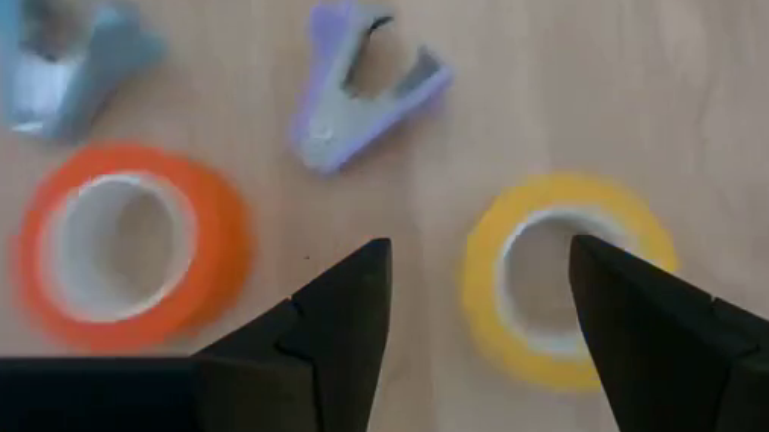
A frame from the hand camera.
If this image were projected onto a thin translucent screen, which side of the yellow tape roll @ <584, 200> would the purple staple remover @ <342, 122> seem to be on, right or left, to someone standing behind the screen? Answer: Right
To centre the yellow tape roll @ <584, 200> by extending the frame, which side should I extend, right or left? Answer: Right
